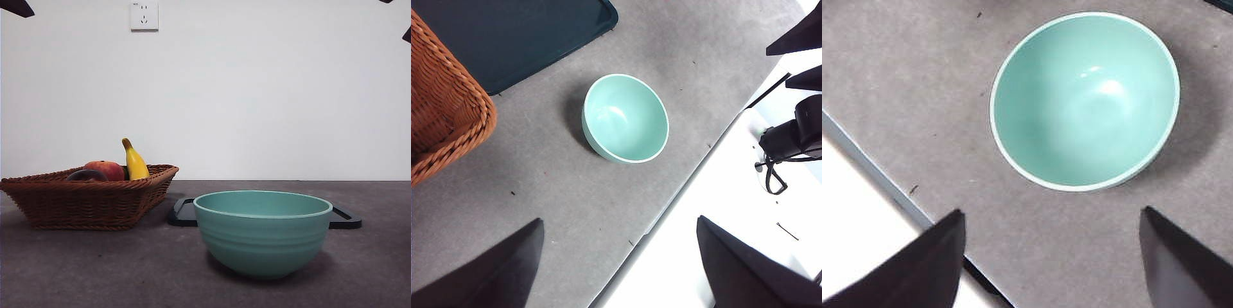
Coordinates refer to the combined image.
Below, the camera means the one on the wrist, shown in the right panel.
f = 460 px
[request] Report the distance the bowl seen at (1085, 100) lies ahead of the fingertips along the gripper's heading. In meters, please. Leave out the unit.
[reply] 0.213
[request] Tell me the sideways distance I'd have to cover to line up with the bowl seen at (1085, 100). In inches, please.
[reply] right 1.0
